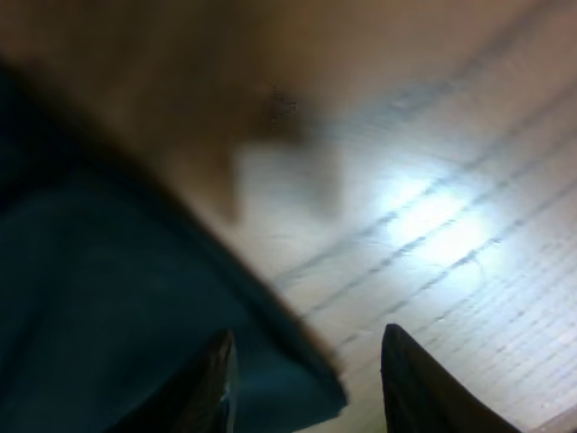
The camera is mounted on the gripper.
* **estimated 3D distance, the point at x=221, y=243 to the point at x=439, y=371:** 0.08 m
* **real distance the point at x=351, y=27 to the point at x=501, y=181:** 0.06 m
* **more distant: the point at x=439, y=371 or the point at x=501, y=181:** The point at x=501, y=181
* **the point at x=549, y=168 ↔ the point at x=174, y=331 distance:** 0.13 m
* **the point at x=174, y=331 vs the point at x=549, y=168 closest:** The point at x=549, y=168
